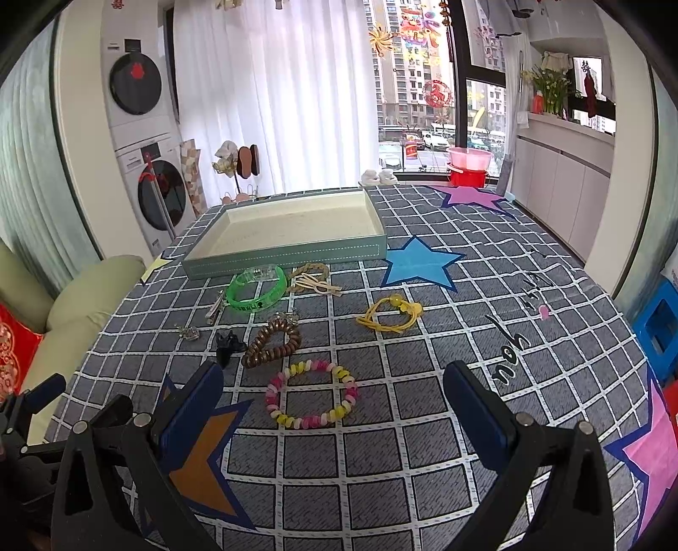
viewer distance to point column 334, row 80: 1.40 m
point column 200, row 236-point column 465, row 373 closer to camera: Point column 465, row 373
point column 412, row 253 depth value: 0.34 m
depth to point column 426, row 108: 1.62 m
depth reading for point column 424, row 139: 1.79 m
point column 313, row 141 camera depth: 1.71 m
